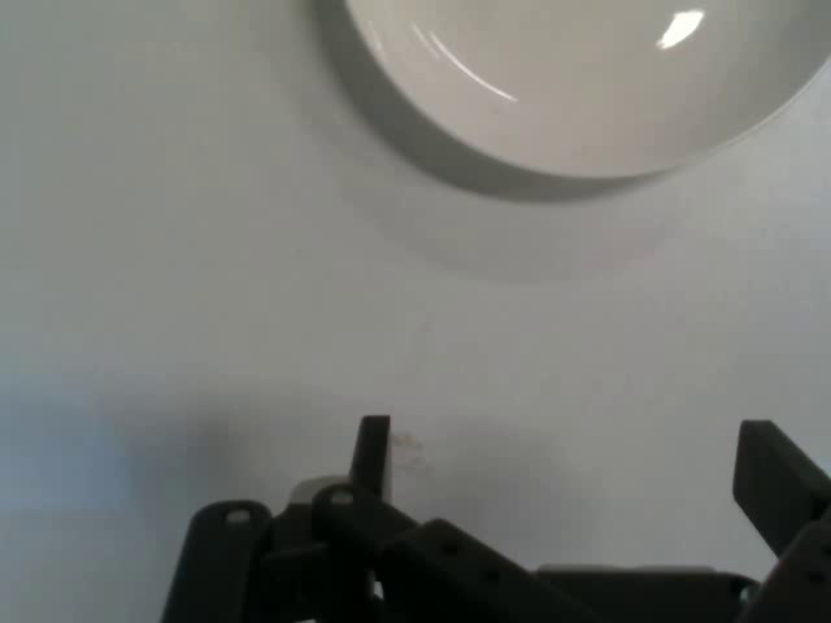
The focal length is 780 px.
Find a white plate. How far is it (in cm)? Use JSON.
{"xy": [584, 91], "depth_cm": 28.0}
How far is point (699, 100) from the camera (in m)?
0.28
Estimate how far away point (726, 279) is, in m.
0.29
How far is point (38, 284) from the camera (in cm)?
29.9
